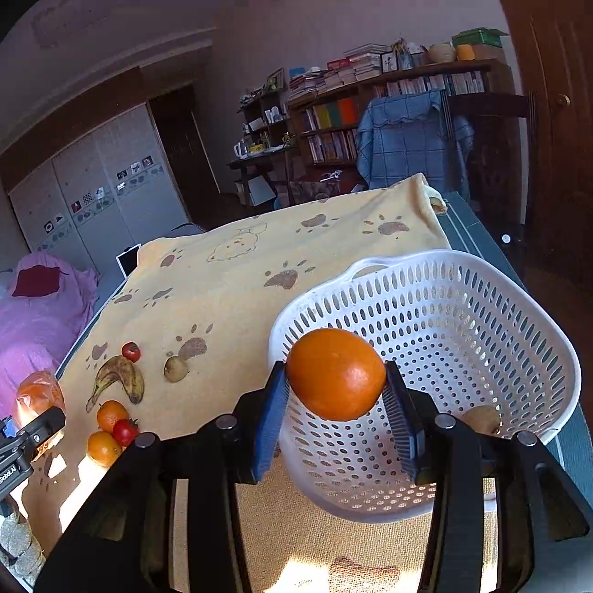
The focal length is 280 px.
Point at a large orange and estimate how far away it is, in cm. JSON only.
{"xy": [337, 375], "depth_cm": 10.0}
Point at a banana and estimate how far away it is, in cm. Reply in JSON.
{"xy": [117, 369], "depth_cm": 26.6}
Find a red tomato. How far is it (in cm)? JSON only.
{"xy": [127, 431], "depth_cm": 19.9}
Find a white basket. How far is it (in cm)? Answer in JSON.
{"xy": [466, 338], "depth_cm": 21.0}
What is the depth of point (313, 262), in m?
0.366
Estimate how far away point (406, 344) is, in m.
0.235
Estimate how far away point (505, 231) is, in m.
0.907
